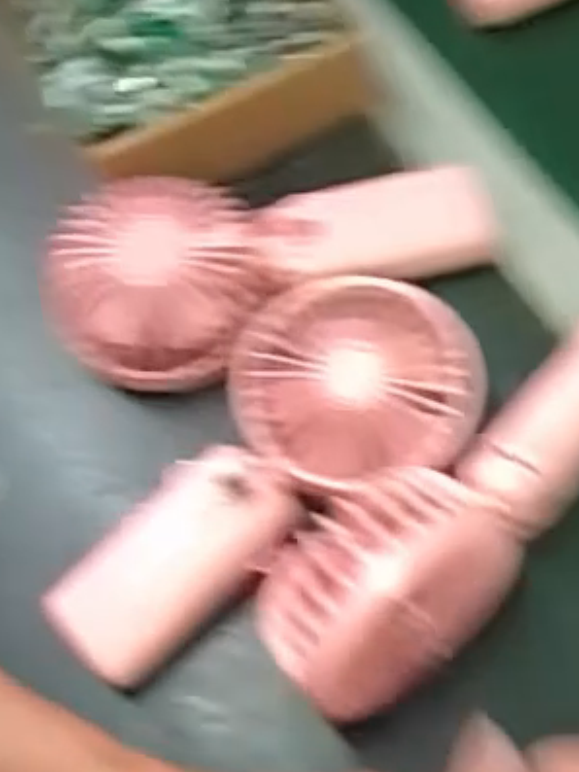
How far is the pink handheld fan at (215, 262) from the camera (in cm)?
47.3
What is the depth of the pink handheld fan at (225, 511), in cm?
44.0
